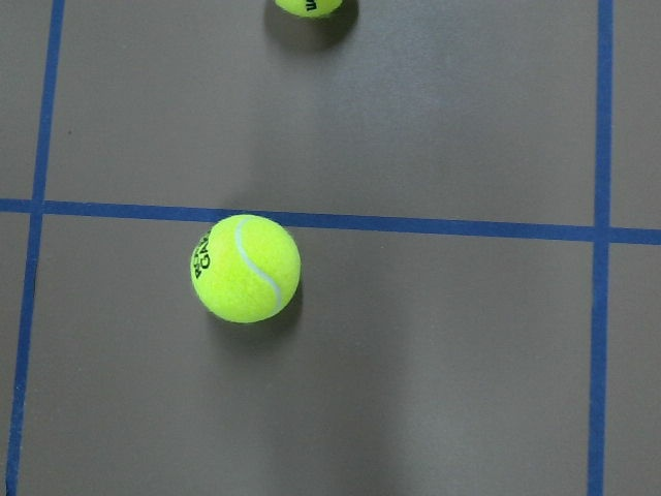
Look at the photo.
In the real scene, the point at [119, 19] and the point at [620, 250] are separated by 39.6 centimetres, point to point.
The range from the camera to the point at [450, 137] is 33.0 centimetres.
Looking through the camera, the point at [620, 250] is about 31.5 centimetres away.
